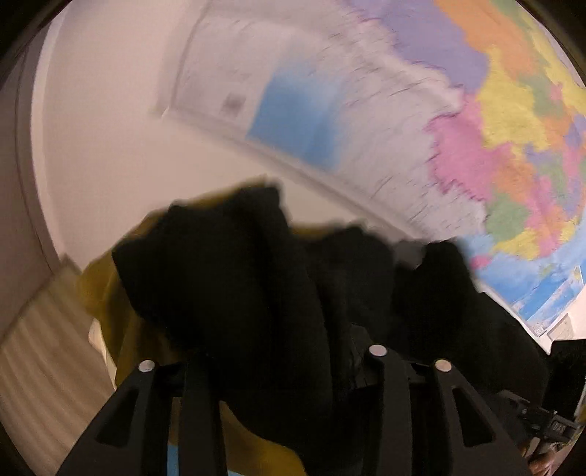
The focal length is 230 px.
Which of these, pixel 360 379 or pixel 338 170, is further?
pixel 338 170

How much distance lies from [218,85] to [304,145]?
144 mm

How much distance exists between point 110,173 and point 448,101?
59.3 cm

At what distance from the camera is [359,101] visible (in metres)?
0.198

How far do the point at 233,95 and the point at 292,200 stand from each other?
0.530 feet

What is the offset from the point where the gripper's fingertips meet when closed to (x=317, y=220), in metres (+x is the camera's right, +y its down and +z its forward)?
(0.032, -0.072, 0.162)

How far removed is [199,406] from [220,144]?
0.297 m

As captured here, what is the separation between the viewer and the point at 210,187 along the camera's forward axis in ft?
1.024

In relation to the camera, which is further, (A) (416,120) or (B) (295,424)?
(A) (416,120)

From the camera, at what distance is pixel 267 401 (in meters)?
0.065

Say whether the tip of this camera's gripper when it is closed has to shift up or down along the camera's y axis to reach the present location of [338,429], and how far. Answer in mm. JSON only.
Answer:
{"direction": "down", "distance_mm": 32}

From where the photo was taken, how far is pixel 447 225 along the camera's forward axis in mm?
240

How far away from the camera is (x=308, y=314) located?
2.98 inches

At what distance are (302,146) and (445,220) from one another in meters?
0.202

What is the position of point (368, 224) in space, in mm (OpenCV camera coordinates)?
(96, -31, 276)

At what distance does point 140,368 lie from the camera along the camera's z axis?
0.060 m

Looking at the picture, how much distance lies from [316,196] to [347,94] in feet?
0.434

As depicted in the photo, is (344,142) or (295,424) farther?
(344,142)

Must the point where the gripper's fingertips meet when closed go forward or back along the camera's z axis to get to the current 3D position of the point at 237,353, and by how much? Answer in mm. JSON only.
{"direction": "back", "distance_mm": 61}

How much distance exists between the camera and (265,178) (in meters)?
0.282

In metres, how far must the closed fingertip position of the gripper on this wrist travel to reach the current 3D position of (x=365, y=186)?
0.183

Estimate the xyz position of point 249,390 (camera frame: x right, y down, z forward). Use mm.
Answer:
(-16, 51, 67)

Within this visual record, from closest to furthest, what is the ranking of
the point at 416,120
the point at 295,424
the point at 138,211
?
the point at 295,424 < the point at 416,120 < the point at 138,211

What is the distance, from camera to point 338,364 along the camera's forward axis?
2.84 inches

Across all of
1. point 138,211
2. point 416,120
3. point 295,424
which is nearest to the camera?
point 295,424

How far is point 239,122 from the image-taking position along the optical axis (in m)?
0.247

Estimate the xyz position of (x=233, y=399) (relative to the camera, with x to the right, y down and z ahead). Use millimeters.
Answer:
(-22, 56, 67)
